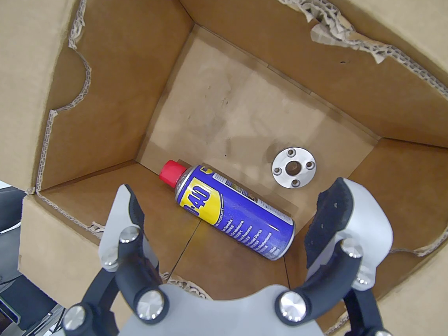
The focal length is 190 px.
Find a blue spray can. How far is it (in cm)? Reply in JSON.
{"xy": [228, 216], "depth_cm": 23.4}
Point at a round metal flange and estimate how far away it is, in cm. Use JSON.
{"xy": [293, 168], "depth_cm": 24.7}
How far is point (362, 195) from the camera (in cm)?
8.6
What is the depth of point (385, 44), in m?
0.094
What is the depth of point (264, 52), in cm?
20.1
